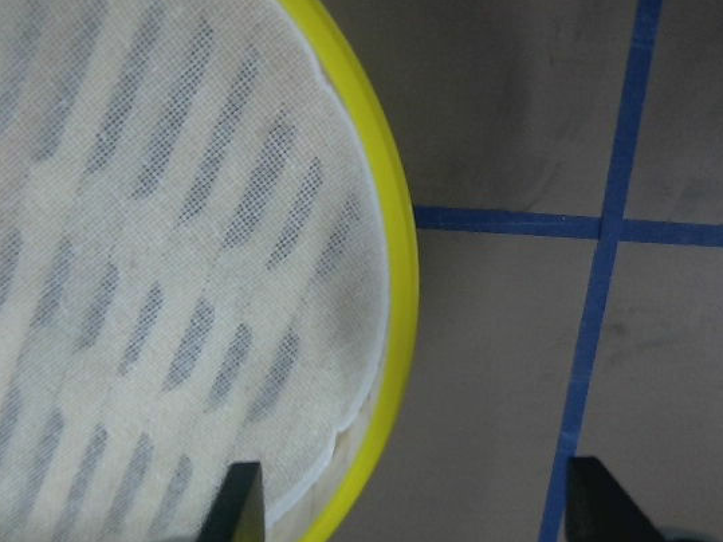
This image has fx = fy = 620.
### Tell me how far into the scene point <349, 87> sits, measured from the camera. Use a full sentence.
The range from the camera to point <349, 87> is 0.153 m.

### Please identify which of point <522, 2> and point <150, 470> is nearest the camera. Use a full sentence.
Between point <522, 2> and point <150, 470>, the one closer to the camera is point <150, 470>.

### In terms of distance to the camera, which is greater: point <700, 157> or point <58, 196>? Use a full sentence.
Of point <700, 157> and point <58, 196>, the one with the larger depth is point <700, 157>.

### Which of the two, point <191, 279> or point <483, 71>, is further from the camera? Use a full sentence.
Looking at point <191, 279> and point <483, 71>, the one further back is point <483, 71>.

